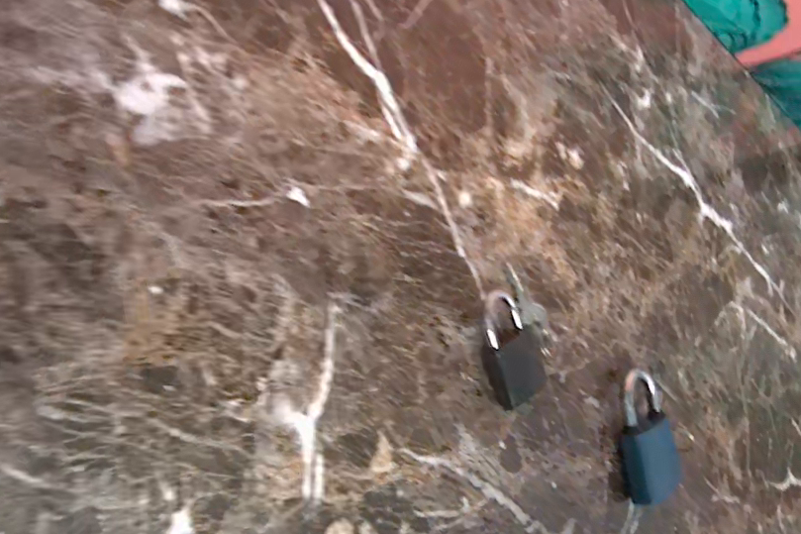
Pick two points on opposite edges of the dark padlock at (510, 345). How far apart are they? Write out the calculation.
Physical span ≈ 5.2 cm
Opposite edges: (503, 292), (519, 405)
Apparent span = √((519 - 503)² + (405 - 292)²) = 114 px
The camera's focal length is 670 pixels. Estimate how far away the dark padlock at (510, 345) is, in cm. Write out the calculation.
Depth = focal length × physical span / apparent span = 670 × 5.2 / 114 = 30.6 cm
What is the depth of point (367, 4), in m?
0.289
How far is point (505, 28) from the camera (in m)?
0.353
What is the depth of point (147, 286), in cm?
21.4
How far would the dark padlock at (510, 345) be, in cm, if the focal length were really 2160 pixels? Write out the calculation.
Depth = focal length × physical span / apparent span = 2160 × 5.2 / 114 = 98.5 cm
